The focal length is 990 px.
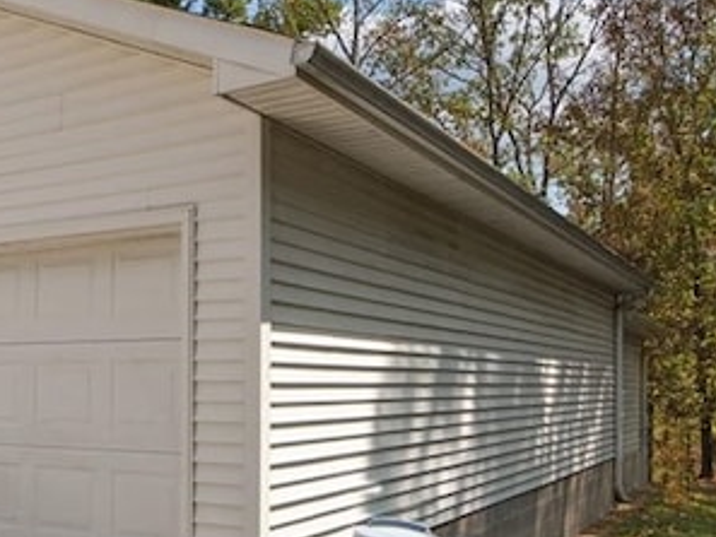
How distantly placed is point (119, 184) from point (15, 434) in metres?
1.73

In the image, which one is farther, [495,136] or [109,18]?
[495,136]

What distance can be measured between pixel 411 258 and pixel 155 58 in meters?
2.31

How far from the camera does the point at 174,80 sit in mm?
5144

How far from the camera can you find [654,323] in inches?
665

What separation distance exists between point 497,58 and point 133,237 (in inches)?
699

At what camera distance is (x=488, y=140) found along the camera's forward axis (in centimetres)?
2234

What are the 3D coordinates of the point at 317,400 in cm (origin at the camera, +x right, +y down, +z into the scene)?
(-23, 71, 532)

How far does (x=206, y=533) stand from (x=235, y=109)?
213 cm

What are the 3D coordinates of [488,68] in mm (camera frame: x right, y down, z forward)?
(2825, -4418, 22136)

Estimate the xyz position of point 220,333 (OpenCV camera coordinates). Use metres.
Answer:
(-0.69, 0.33, 4.92)

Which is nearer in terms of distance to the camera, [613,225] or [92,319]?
[92,319]

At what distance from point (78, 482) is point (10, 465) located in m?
0.55

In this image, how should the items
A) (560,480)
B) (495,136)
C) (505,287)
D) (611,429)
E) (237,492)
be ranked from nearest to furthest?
(237,492)
(505,287)
(560,480)
(611,429)
(495,136)

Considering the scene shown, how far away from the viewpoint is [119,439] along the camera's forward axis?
5.44m

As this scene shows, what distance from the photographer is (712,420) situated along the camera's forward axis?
18105 mm

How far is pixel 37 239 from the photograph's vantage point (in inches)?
220

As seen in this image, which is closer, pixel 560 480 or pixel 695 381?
pixel 560 480

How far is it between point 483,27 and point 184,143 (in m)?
17.8

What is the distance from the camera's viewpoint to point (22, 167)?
5639mm

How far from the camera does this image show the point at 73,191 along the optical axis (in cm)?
544

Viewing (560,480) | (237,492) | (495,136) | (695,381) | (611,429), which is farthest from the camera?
(495,136)

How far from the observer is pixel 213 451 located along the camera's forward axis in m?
4.91
